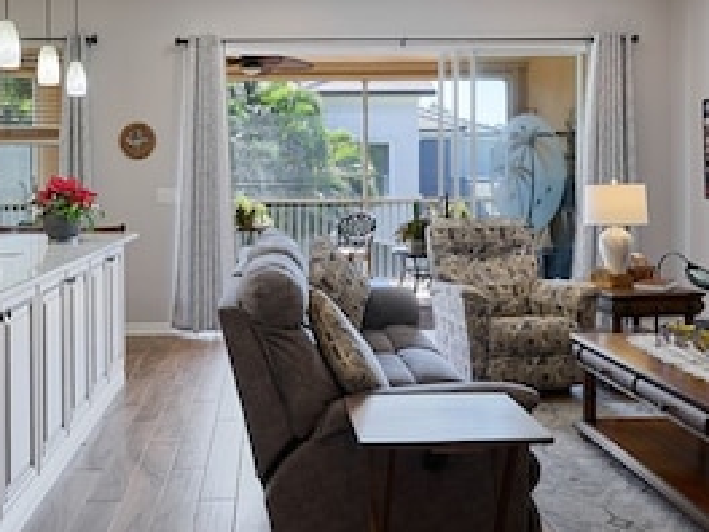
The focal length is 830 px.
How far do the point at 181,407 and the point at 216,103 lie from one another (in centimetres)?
284

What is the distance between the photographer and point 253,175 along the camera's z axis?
8587 mm

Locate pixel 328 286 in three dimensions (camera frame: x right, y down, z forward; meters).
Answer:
(-0.15, 0.09, 4.35)

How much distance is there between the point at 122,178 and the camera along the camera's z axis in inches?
265

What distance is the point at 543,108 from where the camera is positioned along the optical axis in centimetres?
763

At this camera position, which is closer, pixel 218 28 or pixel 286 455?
pixel 286 455

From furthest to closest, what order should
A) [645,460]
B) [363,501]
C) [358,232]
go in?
[358,232], [645,460], [363,501]

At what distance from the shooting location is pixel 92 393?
170 inches

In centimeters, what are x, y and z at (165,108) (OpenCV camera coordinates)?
(-158, -131, 668)

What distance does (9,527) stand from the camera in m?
2.93

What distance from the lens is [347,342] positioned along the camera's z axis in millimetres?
2676

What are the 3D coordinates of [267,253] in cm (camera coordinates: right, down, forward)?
(-35, -5, 324)

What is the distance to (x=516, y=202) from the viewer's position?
756 centimetres

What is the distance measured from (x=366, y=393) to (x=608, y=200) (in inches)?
125

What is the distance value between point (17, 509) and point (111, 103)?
430 centimetres

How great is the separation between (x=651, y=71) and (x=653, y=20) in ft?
1.41

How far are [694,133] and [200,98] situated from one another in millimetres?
4012

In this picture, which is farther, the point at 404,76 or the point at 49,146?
the point at 404,76

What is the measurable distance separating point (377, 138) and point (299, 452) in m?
6.25

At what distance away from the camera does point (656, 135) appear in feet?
23.6

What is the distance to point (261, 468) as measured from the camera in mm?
2713

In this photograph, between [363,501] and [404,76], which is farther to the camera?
[404,76]

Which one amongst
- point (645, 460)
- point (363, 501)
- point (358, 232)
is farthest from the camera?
point (358, 232)
